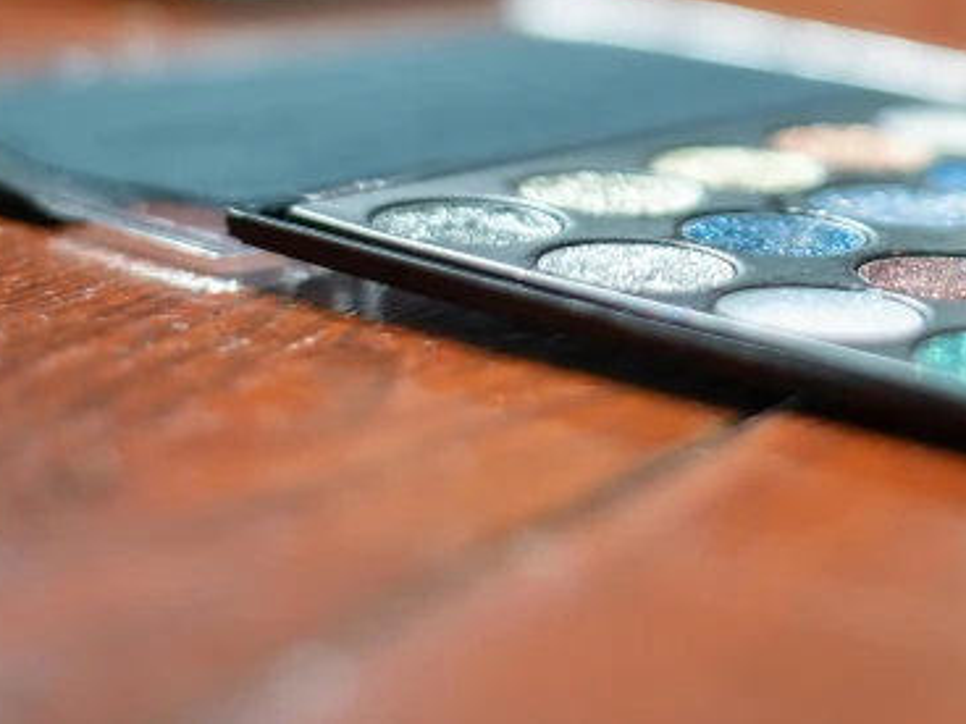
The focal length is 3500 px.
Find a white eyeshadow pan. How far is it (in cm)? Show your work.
Location: (825, 313)
Edge pixels: (720, 302), (925, 323)
Size in the image = sqrt((925 - 720)**2 + (323 - 302)**2) = 206 px
Actual size ~ 2.6 cm
Distance from the camera = focal length * actual size / size in the image = 3500 * 2.6 / 206 = 44.2 cm
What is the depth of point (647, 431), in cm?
43.2
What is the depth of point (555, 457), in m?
0.422
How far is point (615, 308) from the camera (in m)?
0.444
